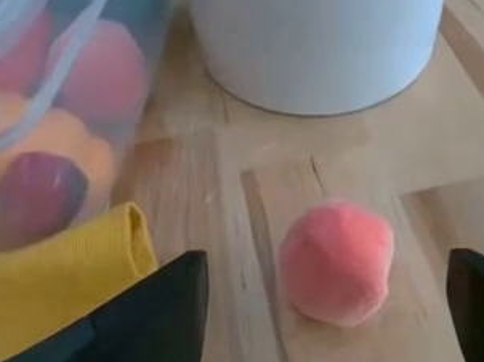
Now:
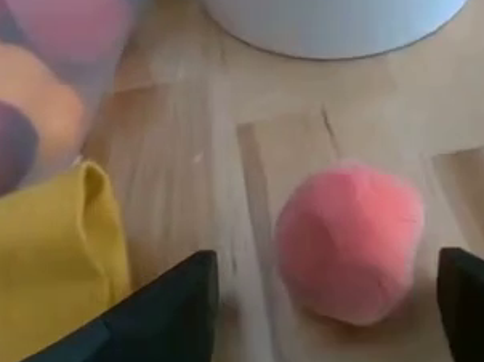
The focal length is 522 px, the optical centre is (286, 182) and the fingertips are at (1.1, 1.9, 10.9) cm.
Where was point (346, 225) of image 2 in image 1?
[336, 249]
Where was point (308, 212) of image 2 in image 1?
[305, 239]
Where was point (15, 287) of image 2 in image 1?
[69, 303]
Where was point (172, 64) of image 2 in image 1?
[183, 120]
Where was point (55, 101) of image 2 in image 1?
[96, 155]
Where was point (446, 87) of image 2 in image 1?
[409, 138]
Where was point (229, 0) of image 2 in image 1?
[233, 67]
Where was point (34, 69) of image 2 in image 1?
[78, 129]
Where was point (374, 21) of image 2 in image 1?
[350, 86]
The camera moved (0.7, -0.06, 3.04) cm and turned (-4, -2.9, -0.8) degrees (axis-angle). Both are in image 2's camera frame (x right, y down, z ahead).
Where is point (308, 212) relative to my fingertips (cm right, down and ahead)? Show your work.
Match in image 1: (305, 239)
Lens distortion: small
With the camera's turn undone = (305, 239) rotated by (4, 2.9, 0.8) degrees = (331, 203)
Parallax in x = 331 − 308 = 23 px
Pixels from centre = 331 − 286 = 45 px
Depth = (focal length × move right − pixels from centre × move ahead) ÷ parallax = (522 × 0.7 − 45 × 3.04) ÷ 23 = (365.4 − 136.8) ÷ 23 = 228.6 ÷ 23 = 9.9 cm
Right of the camera = (x − centre x) × depth ÷ focal length = (308 − 286) × 9.9 ÷ 522 = 0.4 cm
Down from the camera = (y − centre y) × depth ÷ focal length = (212 − 182) × 9.9 ÷ 522 = 0.6 cm
Offset = (right, down, depth) − fingertips = (0.4, 0.6, 9.9) − (1.1, 1.9, 10.9) = (-0.7, -1.3, -1.0) cm
Would closing now pinch that exact spot? maybe
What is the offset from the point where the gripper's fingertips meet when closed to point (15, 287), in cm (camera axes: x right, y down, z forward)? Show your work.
Match in image 1: (69, 303)
Lens distortion: small
With the camera's turn undone = (69, 303) rotated by (4, 2.9, 0.8) degrees = (101, 260)
Parallax in x = 101 − 15 = 86 px
Pixels from centre = 101 − 286 = -185 px
Depth = (focal length × move right − pixels from centre × move ahead) ÷ parallax = (522 × 0.7 − (-185) × 3.04) ÷ 86 = (365.4 − (-562.4)) ÷ 86 = 927.8 ÷ 86 = 10.8 cm
Right of the camera = (x − centre x) × depth ÷ focal length = (15 − 286) × 10.8 ÷ 522 = -5.6 cm
Down from the camera = (y − centre y) × depth ÷ focal length = (287 − 182) × 10.8 ÷ 522 = 2.2 cm
Offset = (right, down, depth) − fingertips = (-5.6, 2.2, 10.8) − (1.1, 1.9, 10.9) = (-6.7, 0.3, -0.1) cm
Would closing now pinch that exact spot? no
